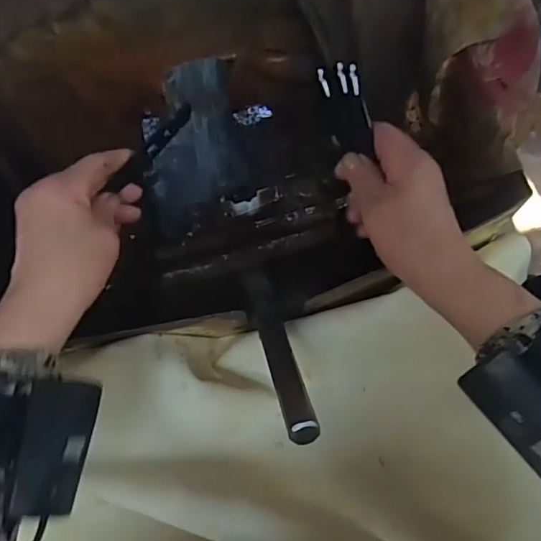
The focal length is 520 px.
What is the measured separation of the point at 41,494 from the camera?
0.256 meters

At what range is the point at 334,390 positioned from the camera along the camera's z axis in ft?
1.359

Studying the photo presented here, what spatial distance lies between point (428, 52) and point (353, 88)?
0.520 ft

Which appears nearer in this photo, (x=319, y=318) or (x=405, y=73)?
(x=319, y=318)

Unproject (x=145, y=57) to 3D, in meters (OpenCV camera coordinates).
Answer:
(-0.104, -0.178, 0.445)

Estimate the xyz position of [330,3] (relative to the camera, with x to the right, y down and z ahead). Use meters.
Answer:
(0.050, -0.220, 0.440)

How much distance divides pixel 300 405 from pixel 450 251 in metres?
0.131

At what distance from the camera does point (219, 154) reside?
1.757 ft

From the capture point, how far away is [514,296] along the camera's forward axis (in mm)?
300

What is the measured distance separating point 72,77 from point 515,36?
1.215 feet

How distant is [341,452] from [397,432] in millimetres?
46

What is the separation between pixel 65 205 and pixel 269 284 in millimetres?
172

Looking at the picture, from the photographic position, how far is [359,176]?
361mm

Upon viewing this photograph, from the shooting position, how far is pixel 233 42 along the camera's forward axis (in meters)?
0.457

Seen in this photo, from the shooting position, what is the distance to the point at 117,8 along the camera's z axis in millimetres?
404

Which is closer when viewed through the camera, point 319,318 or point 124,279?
point 319,318

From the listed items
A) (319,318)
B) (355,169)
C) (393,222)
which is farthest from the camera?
(319,318)

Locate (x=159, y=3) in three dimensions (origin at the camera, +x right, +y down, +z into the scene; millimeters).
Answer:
(-85, -204, 410)

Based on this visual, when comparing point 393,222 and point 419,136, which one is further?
point 419,136

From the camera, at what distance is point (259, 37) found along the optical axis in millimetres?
457

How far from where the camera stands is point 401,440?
390mm

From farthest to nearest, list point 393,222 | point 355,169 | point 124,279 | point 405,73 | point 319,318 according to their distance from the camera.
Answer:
point 124,279
point 405,73
point 319,318
point 355,169
point 393,222

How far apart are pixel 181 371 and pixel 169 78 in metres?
0.256
